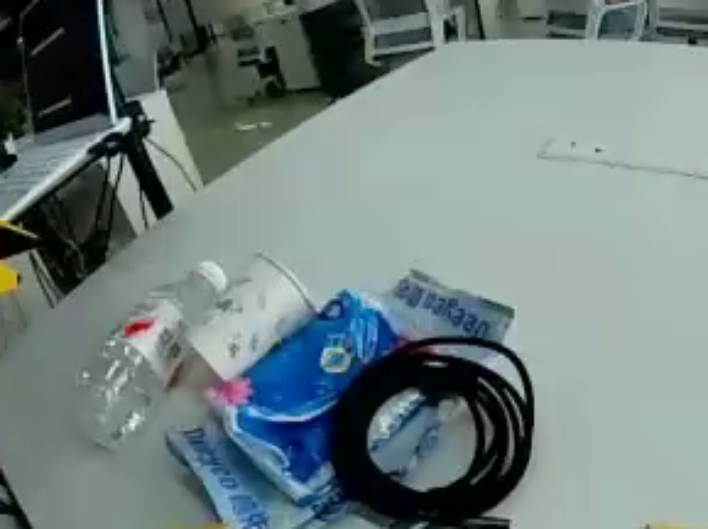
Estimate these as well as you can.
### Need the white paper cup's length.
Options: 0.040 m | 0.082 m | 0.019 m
0.082 m

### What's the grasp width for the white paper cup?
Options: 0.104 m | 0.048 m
0.048 m

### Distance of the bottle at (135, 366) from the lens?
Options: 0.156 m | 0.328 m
0.328 m

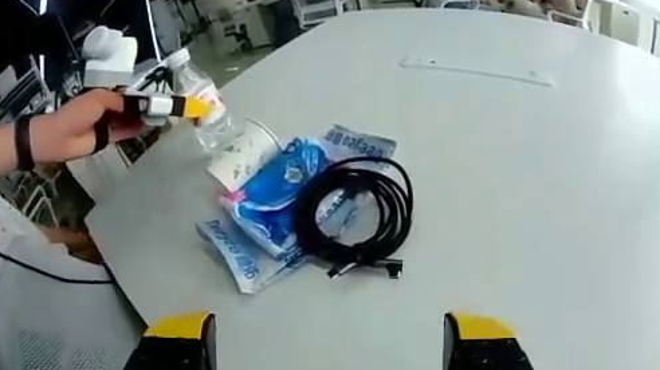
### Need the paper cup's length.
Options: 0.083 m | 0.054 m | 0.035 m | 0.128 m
0.083 m

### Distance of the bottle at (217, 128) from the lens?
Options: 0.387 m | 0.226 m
0.387 m

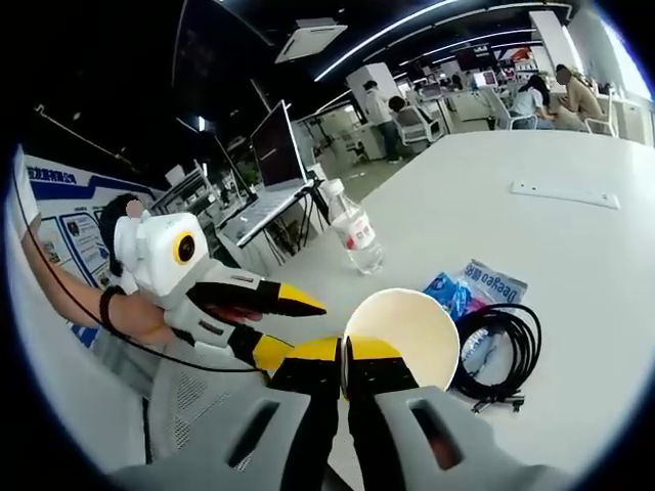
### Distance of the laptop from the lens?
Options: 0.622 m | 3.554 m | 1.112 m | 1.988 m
0.622 m

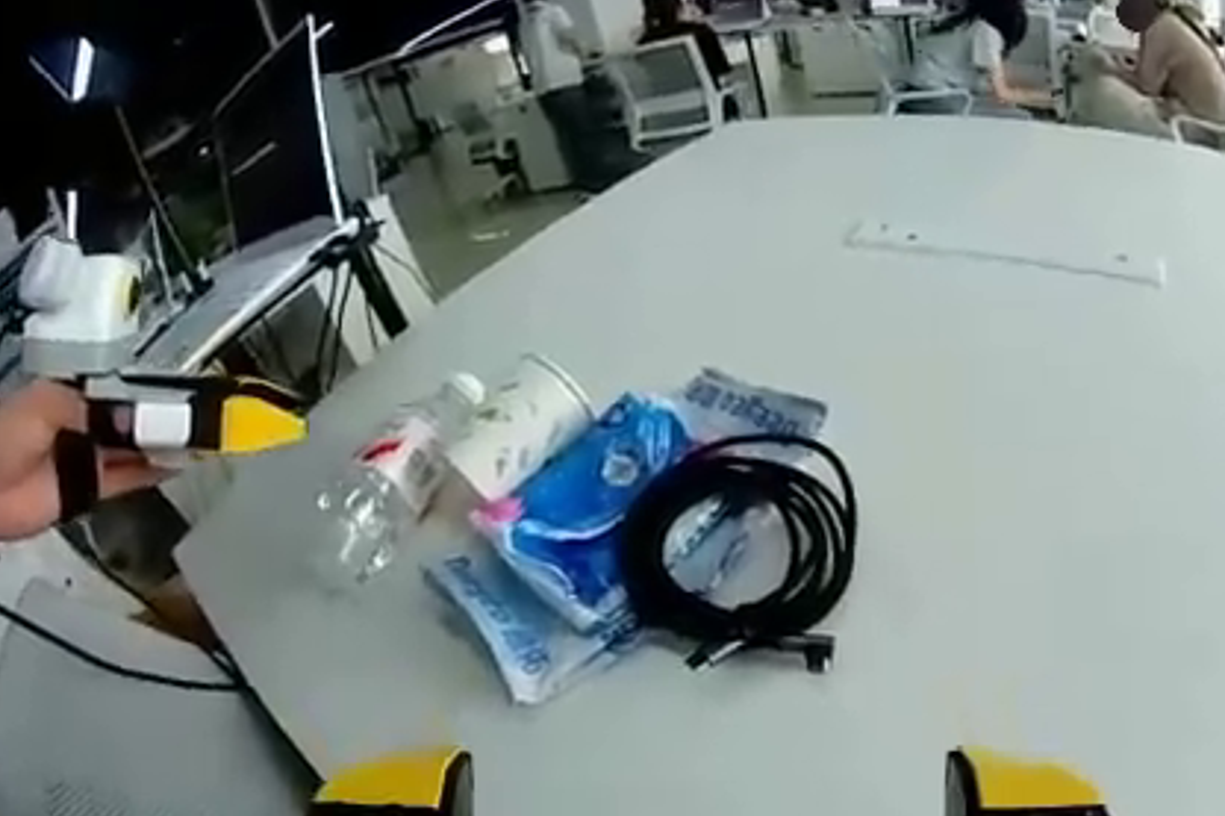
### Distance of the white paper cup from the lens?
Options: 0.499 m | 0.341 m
0.341 m

